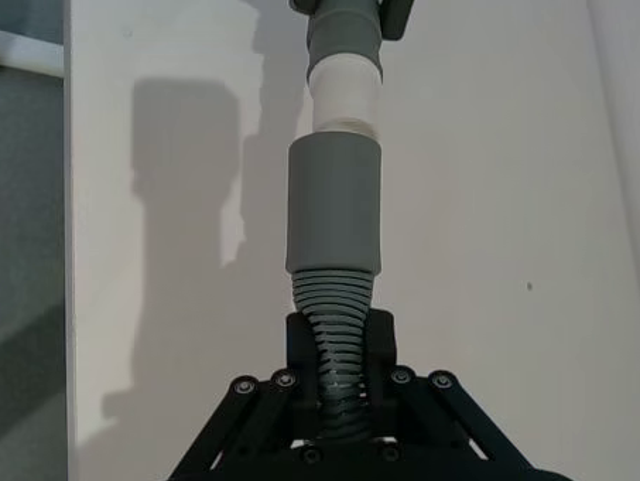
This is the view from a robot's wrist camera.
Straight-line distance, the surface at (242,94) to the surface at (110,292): 14.2 centimetres.
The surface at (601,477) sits 39.1 centimetres from the camera.
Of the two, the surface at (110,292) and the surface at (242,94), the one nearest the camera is the surface at (110,292).
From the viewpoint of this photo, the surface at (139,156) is 29.2 centimetres away.
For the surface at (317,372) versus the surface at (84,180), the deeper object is the surface at (84,180).
